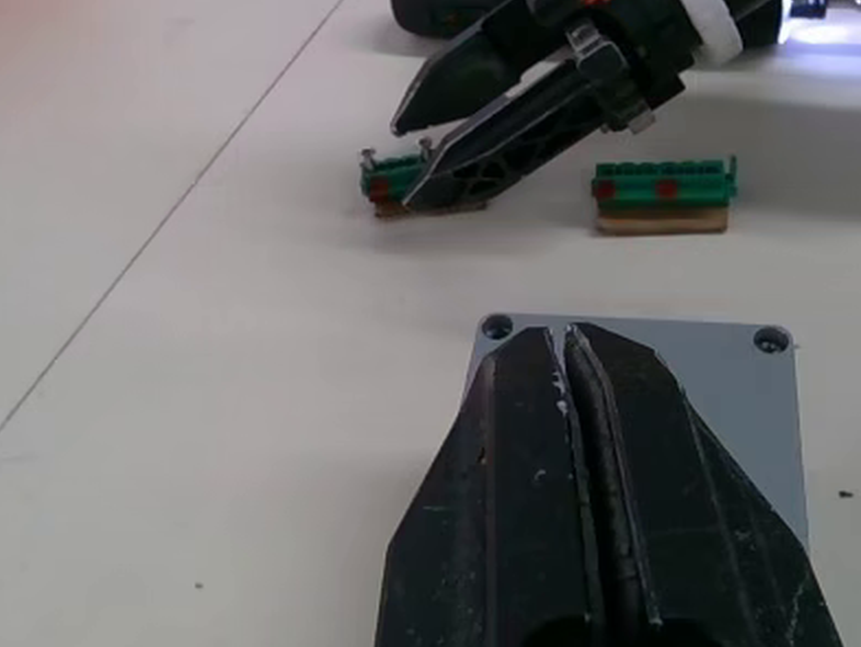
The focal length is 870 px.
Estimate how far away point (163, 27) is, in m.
0.445
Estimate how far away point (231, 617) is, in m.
0.225
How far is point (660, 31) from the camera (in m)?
0.262
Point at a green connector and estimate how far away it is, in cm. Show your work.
Pixel: (653, 185)
Edge pixels: (592, 190), (734, 181)
Apparent size = √((734 − 592)² + (190 − 181)²) = 142 px
True size ≈ 4.7 cm
Distance = focal length × true size ÷ apparent size = 870 × 4.7 ÷ 142 = 28.8 cm
